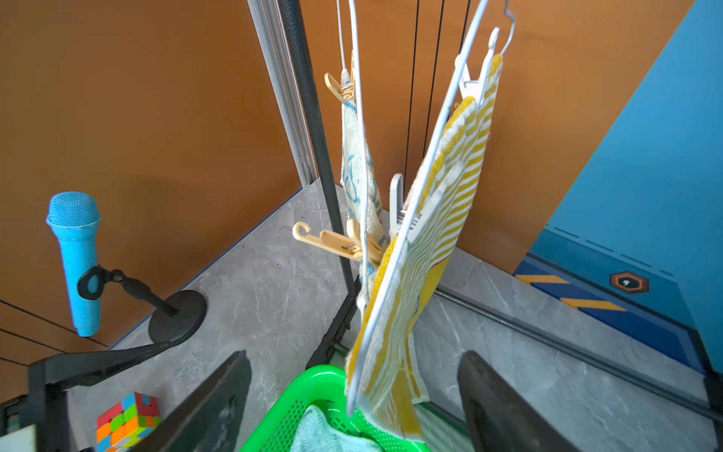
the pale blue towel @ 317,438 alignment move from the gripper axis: 5.6 cm to the left, then 35.0 cm down
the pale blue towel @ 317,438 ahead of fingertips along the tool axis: 13.9 cm
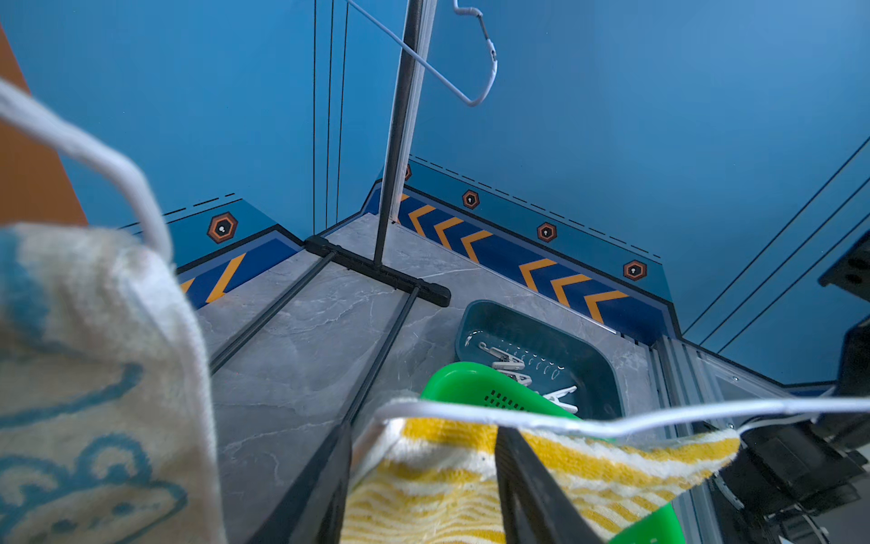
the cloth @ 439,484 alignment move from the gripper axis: 0.4 cm to the right, then 1.6 cm down
